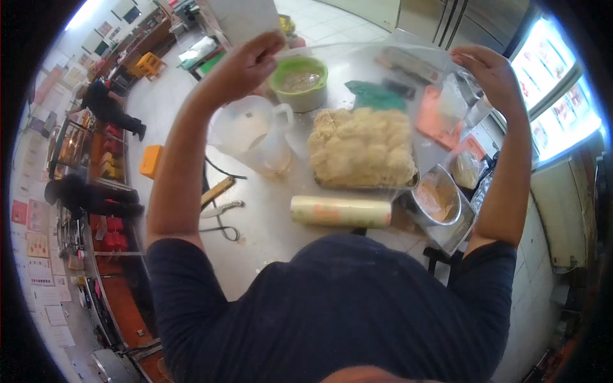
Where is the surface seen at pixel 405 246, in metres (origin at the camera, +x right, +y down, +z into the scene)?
(0.718, 0.339, 1.333)

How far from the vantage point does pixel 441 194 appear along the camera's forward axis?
0.85 meters

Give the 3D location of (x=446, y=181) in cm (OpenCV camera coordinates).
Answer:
(71.4, -10.5, 85.1)

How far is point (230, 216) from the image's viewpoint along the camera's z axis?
720mm

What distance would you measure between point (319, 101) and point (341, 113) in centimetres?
21.4

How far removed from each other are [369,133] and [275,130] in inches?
11.46

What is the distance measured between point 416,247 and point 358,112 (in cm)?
111.4

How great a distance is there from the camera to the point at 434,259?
3.782ft

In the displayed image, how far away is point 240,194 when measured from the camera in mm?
742

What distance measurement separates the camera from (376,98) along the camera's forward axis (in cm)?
72.2

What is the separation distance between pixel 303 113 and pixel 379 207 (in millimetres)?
489

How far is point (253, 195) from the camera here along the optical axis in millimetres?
740

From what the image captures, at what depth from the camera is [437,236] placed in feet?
3.00

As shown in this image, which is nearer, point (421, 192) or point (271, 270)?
point (271, 270)

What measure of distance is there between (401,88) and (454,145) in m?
0.35

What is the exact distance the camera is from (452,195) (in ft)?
2.69

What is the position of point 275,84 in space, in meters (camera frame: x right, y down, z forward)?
(-0.131, -0.437, 0.629)

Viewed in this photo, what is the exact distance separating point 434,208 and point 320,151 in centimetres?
69.0

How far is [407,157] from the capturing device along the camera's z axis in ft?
1.81
